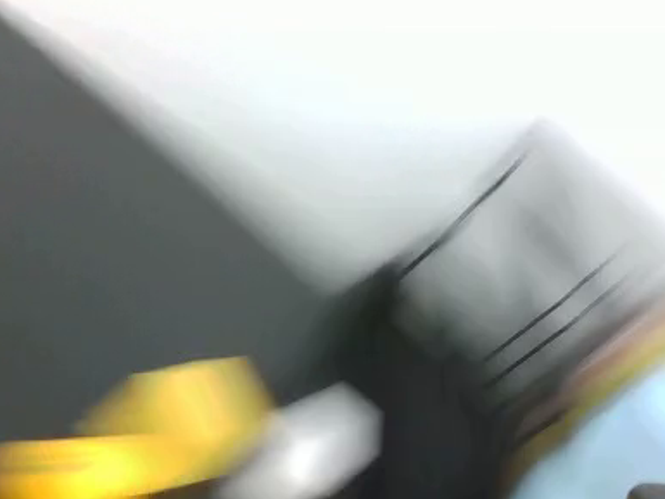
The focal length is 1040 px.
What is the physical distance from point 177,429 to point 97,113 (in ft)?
0.88

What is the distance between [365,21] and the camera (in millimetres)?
655

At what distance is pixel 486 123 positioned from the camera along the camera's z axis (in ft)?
2.25

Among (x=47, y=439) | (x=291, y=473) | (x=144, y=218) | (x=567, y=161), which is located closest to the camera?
(x=47, y=439)

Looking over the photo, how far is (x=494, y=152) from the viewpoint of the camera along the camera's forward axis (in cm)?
69.5

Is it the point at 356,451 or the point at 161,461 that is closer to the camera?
the point at 161,461

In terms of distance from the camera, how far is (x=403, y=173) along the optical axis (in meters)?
0.70

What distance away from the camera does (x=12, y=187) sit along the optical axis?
0.51 meters

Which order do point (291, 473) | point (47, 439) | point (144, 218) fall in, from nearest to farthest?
point (47, 439)
point (291, 473)
point (144, 218)

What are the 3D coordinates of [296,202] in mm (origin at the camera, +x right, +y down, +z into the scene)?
(-25, -32, 710)

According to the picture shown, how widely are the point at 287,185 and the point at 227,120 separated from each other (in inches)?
2.37

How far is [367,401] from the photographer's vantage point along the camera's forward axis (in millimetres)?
604

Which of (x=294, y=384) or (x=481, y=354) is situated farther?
(x=481, y=354)

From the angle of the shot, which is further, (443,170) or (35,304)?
(443,170)

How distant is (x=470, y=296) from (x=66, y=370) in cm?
37.5

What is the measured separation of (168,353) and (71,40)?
25.7 cm

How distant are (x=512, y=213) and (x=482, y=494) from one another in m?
0.20

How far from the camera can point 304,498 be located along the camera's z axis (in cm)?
48.9

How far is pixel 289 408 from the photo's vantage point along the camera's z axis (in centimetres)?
53.9

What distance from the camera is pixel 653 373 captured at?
0.54 metres

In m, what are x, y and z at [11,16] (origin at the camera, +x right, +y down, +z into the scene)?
(-0.197, -0.143, 0.644)

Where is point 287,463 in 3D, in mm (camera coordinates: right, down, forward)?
(-21, 100, 482)

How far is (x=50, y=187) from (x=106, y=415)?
14.9 cm
